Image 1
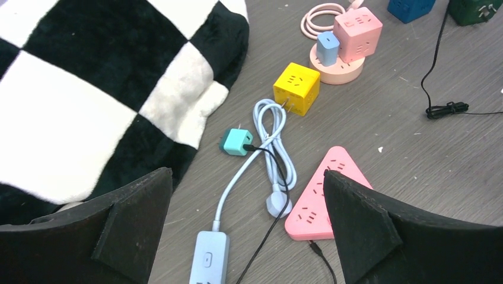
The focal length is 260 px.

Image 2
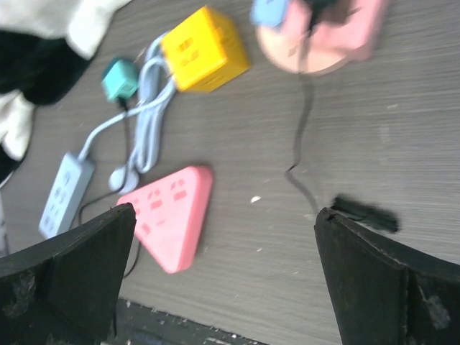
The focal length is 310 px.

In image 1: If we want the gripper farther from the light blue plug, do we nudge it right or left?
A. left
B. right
A. left

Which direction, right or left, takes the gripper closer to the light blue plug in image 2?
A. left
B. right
A. left

